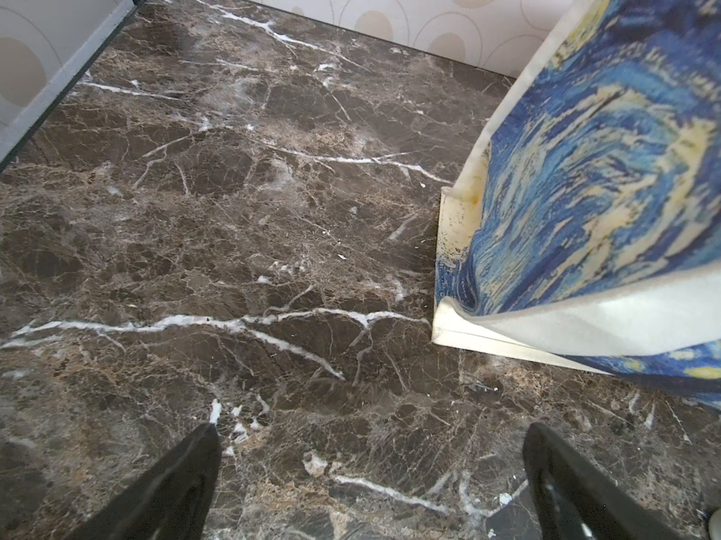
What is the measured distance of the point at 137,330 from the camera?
22.6 centimetres

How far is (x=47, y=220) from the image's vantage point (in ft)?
0.82

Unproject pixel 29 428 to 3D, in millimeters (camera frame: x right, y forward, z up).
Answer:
(-206, 195, -93)

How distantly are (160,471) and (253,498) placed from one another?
15.3 centimetres

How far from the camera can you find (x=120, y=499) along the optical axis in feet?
0.22

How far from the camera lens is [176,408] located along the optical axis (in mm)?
210

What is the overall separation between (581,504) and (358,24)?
53.5 centimetres

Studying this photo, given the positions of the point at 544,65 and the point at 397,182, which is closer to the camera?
the point at 544,65

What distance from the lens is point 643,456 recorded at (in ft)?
0.79

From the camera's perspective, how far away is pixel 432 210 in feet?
1.01

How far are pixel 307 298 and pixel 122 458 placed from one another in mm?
150

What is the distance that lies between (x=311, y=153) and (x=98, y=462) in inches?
11.02

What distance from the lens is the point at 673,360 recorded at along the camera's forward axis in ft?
0.33

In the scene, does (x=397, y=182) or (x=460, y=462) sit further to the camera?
(x=397, y=182)

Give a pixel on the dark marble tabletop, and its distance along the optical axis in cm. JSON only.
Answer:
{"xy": [222, 234], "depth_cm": 26.6}

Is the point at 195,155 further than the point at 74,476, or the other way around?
the point at 195,155

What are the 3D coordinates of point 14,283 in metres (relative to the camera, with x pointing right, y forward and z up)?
(-0.250, 0.228, -0.009)

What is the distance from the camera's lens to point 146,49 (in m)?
0.34
